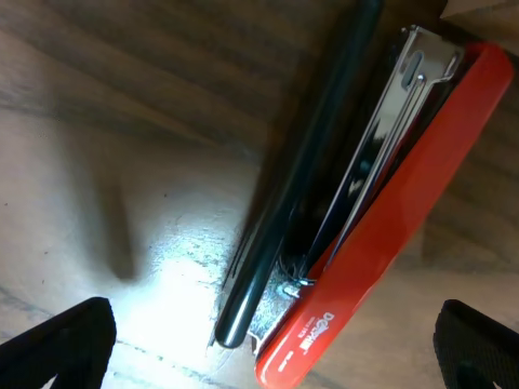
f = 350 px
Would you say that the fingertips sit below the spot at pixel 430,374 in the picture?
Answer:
no
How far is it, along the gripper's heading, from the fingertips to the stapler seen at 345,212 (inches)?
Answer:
0.2
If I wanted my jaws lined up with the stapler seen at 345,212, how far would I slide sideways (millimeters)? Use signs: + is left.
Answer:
-19
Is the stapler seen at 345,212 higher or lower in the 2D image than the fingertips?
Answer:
higher
